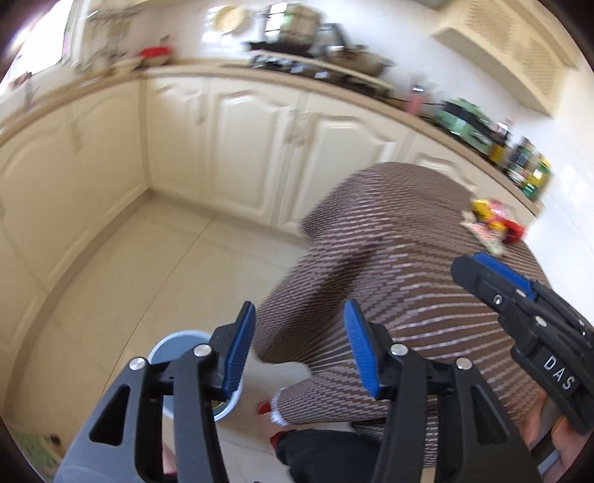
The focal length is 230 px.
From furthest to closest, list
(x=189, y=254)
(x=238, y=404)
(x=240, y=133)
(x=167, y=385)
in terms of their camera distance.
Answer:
(x=189, y=254), (x=240, y=133), (x=238, y=404), (x=167, y=385)

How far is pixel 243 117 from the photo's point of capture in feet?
2.53

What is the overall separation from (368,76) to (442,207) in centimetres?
69.6

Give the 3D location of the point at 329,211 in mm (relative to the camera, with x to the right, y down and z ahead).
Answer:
(61, -75, 458)

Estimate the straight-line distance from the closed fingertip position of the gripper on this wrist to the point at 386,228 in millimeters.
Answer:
150

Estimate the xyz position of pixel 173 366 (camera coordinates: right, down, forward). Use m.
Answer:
(-0.047, 0.044, 0.067)

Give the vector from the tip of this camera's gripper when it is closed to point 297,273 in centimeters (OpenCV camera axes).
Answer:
(-0.3, 0.4, 22.5)

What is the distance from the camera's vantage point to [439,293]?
17.9cm

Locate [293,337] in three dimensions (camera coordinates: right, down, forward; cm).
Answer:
(-1.0, 16.5, 40.6)

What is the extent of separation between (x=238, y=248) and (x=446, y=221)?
0.94 metres

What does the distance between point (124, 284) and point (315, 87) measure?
108.0 centimetres

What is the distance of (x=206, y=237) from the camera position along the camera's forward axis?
3.512 feet

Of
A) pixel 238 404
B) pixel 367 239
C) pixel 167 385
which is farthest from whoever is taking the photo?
pixel 238 404

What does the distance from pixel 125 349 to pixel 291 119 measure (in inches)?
41.45

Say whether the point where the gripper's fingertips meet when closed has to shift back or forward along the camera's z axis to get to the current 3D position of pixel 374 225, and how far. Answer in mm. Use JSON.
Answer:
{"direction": "forward", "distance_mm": 115}

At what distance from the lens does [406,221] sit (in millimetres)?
251

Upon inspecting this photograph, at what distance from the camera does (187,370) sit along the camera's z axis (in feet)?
0.21

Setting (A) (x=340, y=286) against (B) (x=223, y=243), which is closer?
(A) (x=340, y=286)

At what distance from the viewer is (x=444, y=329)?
0.16m

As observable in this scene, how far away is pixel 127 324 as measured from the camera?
665mm

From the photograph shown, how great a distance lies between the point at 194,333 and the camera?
515mm

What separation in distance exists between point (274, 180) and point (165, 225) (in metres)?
0.64

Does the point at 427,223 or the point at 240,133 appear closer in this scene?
the point at 427,223

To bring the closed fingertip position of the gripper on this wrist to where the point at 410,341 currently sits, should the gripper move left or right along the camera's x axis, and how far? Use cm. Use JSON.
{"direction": "right", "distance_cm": 10.0}

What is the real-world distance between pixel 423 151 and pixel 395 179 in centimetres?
52.7

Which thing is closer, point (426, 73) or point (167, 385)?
point (167, 385)

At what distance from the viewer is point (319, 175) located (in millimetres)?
875
